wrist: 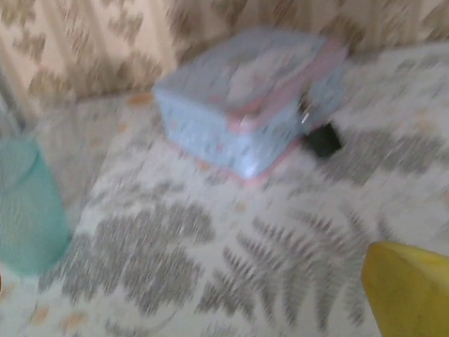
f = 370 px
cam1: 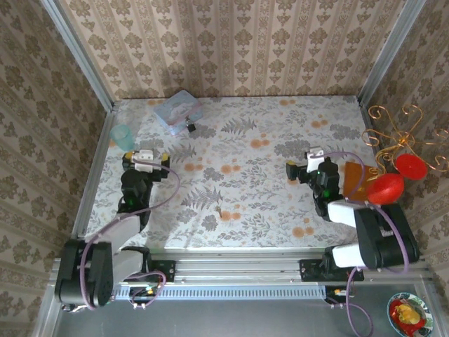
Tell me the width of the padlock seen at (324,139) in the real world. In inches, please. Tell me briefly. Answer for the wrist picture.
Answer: 1.2 in or so.
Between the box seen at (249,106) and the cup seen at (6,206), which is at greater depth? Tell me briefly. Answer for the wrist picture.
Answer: the box
